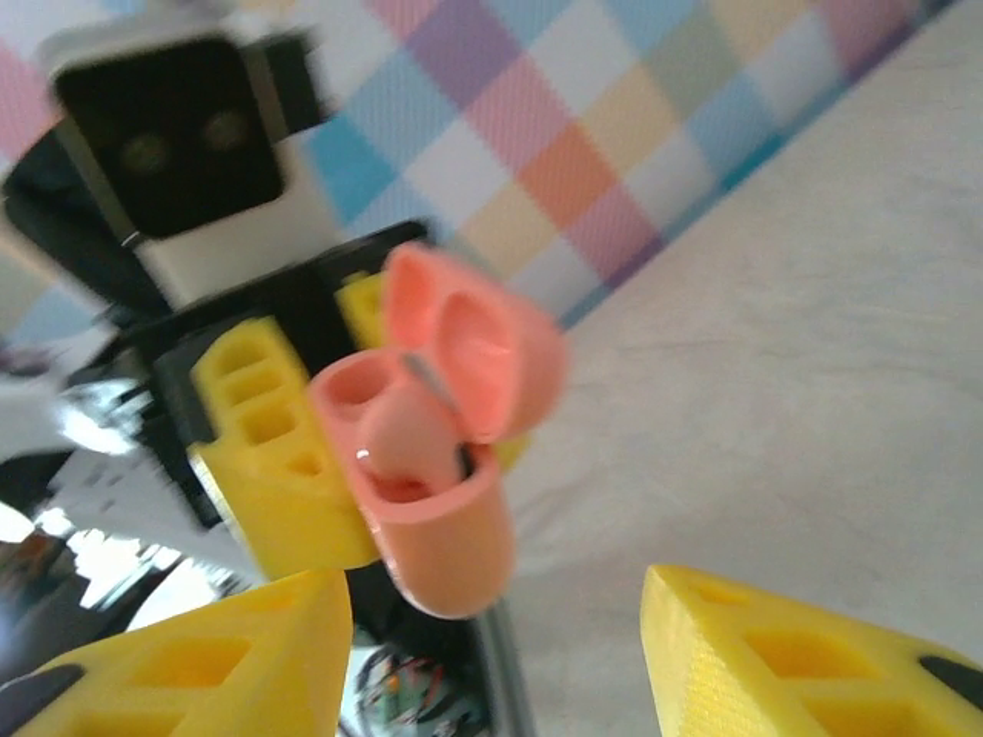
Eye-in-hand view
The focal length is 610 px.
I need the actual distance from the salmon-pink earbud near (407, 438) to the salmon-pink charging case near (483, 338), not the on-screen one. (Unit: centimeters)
About 2.1 cm.

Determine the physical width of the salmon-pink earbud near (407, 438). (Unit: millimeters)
About 15 mm.

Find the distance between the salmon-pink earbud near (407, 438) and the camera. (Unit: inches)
About 3.4 in.

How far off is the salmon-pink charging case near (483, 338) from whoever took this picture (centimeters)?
About 9.7 cm.

